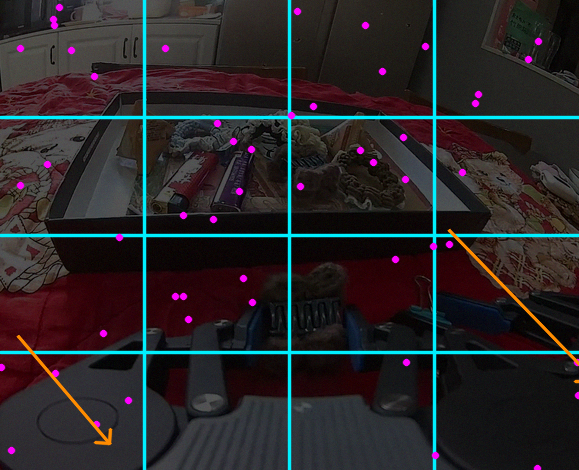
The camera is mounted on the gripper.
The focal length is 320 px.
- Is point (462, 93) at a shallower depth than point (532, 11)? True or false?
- false
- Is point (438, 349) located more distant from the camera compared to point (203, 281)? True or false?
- false
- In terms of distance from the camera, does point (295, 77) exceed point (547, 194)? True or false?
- true
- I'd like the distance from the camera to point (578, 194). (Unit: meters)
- about 0.531 metres
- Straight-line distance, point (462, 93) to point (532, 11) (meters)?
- about 0.514 metres
